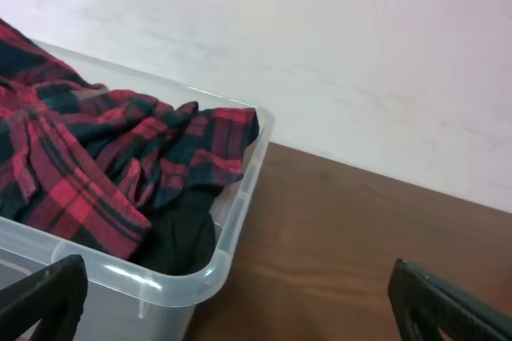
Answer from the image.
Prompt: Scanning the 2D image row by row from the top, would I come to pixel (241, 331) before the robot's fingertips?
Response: no

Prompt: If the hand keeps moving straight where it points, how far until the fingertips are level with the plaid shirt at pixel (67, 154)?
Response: 11.8 cm

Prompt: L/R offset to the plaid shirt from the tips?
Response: 11.4 cm left

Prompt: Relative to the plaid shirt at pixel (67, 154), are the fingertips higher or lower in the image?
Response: lower

